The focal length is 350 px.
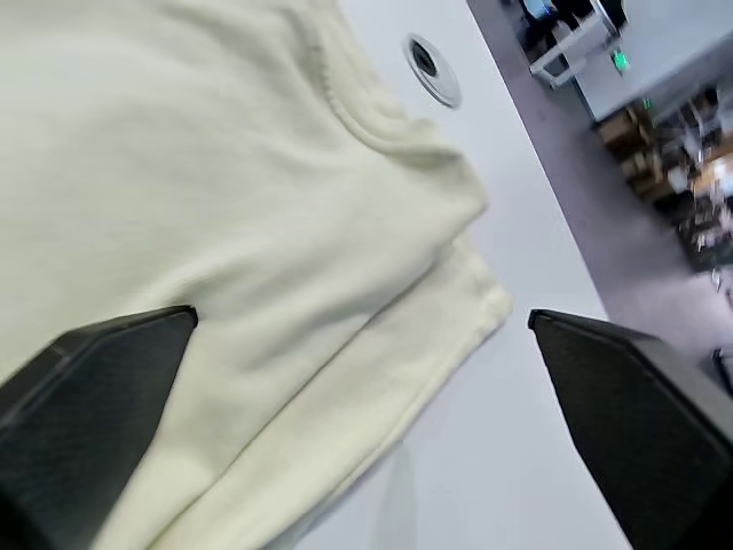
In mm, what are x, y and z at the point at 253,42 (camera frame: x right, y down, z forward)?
(-44, -98, 136)

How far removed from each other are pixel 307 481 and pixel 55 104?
0.391 ft

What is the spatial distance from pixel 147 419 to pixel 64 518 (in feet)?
0.073

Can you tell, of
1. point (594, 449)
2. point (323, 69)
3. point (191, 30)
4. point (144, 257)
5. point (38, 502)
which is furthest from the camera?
point (323, 69)

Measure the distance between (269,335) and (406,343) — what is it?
0.061 meters

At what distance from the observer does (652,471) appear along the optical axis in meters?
0.057

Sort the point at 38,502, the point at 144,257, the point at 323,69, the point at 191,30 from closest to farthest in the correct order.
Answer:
the point at 38,502, the point at 144,257, the point at 191,30, the point at 323,69

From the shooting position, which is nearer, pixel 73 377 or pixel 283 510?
pixel 73 377

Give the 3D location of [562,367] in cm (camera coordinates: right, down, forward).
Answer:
(4.7, 1.7, 8.3)

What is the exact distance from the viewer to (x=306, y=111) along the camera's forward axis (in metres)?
0.145

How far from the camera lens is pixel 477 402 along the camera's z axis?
15.7 cm

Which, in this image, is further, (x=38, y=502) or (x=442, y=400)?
(x=442, y=400)

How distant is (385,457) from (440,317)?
0.068 m

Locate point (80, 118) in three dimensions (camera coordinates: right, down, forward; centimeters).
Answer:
(-7.5, -4.6, 9.0)

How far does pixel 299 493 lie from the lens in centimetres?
9.3

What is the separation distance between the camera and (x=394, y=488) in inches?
4.57

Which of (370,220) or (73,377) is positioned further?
(370,220)

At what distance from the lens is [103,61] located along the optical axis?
0.325ft

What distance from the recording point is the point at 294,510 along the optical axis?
91 millimetres

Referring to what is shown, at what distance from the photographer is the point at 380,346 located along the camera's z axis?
0.133m

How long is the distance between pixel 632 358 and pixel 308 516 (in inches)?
3.43

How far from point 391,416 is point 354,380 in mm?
18

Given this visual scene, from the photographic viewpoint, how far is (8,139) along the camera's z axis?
8.0 centimetres
